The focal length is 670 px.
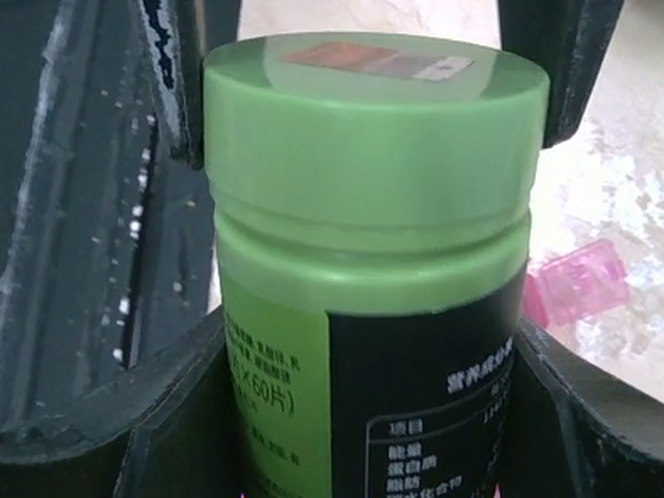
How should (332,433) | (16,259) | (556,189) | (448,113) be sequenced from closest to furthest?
1. (448,113)
2. (332,433)
3. (556,189)
4. (16,259)

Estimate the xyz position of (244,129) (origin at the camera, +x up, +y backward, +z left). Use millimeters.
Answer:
(15, -81, 11)

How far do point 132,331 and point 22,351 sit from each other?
53mm

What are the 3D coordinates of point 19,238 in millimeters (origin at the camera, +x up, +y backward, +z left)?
(5, -351, 160)

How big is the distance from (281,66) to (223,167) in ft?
0.05

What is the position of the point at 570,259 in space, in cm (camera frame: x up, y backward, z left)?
(-0.4, -28.0, -10.3)

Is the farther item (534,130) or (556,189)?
(556,189)

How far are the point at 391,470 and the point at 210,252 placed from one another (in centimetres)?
26.1

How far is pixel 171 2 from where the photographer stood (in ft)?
0.26

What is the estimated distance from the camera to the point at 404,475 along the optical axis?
9.8 cm

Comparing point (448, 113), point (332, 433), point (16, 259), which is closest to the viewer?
point (448, 113)

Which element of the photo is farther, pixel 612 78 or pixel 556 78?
pixel 612 78

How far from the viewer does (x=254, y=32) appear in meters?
0.37

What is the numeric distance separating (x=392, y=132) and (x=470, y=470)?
0.06 metres

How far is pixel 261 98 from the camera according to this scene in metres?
0.08

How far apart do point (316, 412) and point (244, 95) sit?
4.5cm

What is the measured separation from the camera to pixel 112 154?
0.36m

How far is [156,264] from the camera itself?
346mm

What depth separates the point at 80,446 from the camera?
0.07 m

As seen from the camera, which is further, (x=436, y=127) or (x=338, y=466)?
(x=338, y=466)

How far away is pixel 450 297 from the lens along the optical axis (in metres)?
0.09

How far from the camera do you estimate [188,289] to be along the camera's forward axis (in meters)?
0.34

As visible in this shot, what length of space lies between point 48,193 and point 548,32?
318mm
